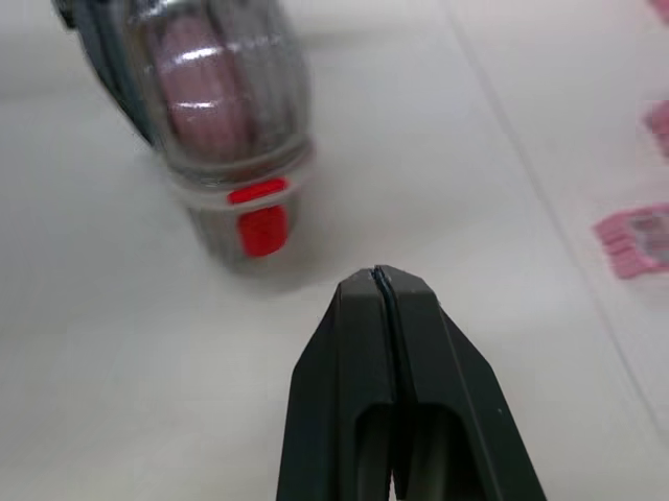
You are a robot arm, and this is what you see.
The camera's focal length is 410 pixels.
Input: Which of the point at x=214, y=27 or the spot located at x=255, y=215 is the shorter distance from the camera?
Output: That's the point at x=214, y=27.
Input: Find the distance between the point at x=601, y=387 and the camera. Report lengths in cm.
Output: That's 16.9 centimetres.
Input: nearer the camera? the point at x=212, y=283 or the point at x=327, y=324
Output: The closer one is the point at x=327, y=324.
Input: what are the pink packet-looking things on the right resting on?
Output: a white surface
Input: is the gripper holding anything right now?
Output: no, its fingers are closed and empty
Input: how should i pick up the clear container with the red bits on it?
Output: grip it gently around its sides
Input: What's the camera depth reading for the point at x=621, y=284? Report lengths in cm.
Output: 19.5 centimetres, roughly.
